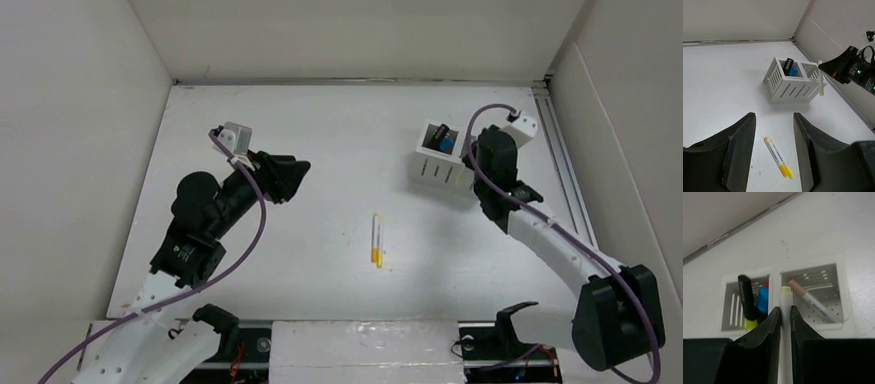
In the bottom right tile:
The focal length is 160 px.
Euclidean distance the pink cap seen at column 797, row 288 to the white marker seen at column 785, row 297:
0.083 metres
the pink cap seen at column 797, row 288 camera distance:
0.220 metres
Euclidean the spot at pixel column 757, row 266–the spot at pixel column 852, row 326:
0.297 metres
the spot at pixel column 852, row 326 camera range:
0.162 metres
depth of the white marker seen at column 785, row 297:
0.140 metres
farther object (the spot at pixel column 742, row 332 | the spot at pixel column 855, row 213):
The spot at pixel column 855, row 213
